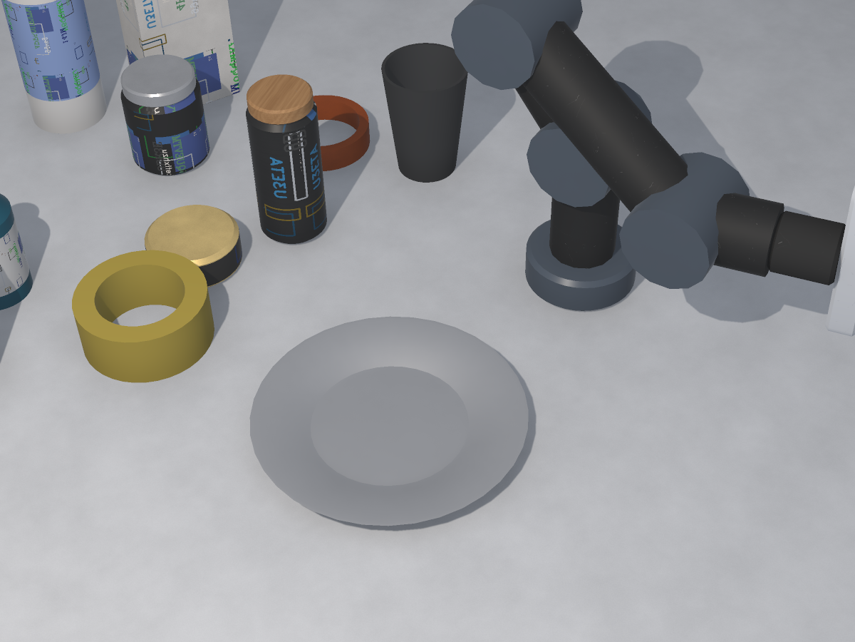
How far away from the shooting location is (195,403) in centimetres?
115.6

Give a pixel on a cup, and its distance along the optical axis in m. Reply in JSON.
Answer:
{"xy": [425, 111], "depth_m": 1.287}

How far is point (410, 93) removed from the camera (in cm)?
127.2

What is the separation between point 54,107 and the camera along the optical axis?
1403 mm

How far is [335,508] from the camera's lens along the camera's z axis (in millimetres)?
1058

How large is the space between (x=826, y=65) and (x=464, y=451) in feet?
2.18

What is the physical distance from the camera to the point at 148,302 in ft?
4.07

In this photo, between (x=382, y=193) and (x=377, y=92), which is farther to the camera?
(x=377, y=92)

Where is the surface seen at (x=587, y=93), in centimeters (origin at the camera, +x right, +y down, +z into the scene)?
(12.4, -17.6, 108.1)

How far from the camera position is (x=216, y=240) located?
124.9 cm

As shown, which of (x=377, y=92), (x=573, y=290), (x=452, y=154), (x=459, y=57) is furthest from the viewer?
(x=377, y=92)

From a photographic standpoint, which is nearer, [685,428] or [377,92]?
[685,428]

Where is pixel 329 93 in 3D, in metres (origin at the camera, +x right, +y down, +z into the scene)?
(-0.103, -0.238, 1.466)

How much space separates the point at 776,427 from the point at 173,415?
1.608 feet

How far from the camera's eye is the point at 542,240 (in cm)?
124.1

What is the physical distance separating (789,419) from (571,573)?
0.24m

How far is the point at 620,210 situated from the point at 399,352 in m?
0.28

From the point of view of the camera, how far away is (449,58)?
1.33m
